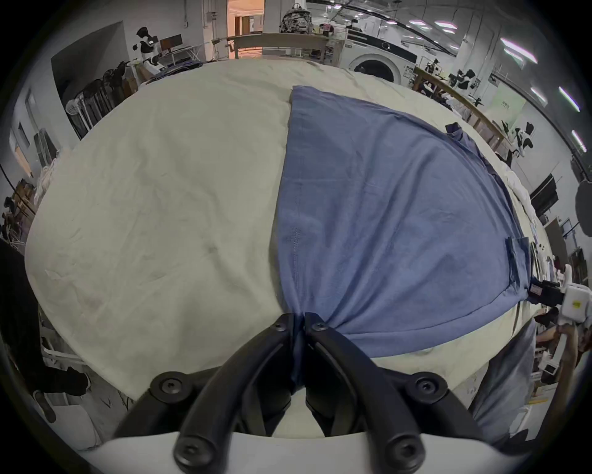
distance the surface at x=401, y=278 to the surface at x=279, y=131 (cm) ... 24.3
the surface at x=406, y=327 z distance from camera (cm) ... 15.5
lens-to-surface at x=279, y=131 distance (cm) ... 21.7
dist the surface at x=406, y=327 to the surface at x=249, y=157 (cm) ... 26.7
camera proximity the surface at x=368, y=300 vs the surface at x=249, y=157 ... surface at x=368, y=300
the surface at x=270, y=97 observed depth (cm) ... 26.8
